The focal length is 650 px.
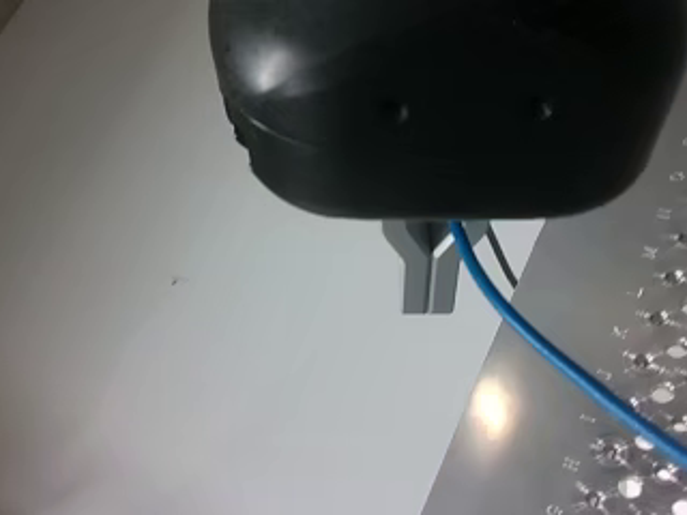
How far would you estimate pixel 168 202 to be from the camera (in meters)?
1.458

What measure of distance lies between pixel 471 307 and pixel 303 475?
0.389 metres

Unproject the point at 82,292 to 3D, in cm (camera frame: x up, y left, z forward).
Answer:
(-7.7, 55.9, 143.6)

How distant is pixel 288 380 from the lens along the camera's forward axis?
1.148 metres

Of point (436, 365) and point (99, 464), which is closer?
point (436, 365)

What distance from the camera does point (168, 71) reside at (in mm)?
1666

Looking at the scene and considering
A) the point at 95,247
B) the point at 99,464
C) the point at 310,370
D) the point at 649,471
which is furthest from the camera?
the point at 95,247

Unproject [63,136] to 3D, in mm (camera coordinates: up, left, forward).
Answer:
(309, 713, 1721)

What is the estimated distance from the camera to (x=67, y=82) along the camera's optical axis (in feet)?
5.990

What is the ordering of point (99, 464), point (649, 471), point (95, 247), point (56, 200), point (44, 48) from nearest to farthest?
point (649, 471)
point (99, 464)
point (95, 247)
point (56, 200)
point (44, 48)

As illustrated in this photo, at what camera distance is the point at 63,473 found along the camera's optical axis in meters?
1.241

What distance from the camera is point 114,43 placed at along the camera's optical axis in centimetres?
181.8

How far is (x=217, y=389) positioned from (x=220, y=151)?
1.801 ft

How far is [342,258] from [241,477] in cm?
42.1

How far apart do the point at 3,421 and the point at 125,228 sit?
464 mm

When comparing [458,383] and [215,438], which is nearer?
[458,383]

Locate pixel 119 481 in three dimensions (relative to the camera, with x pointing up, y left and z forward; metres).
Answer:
(-0.404, 0.403, 1.188)

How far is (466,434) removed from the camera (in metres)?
0.278

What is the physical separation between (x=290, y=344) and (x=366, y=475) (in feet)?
0.902

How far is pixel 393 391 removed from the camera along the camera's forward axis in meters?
1.061

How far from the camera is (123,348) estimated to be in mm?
1324

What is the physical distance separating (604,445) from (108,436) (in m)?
1.157
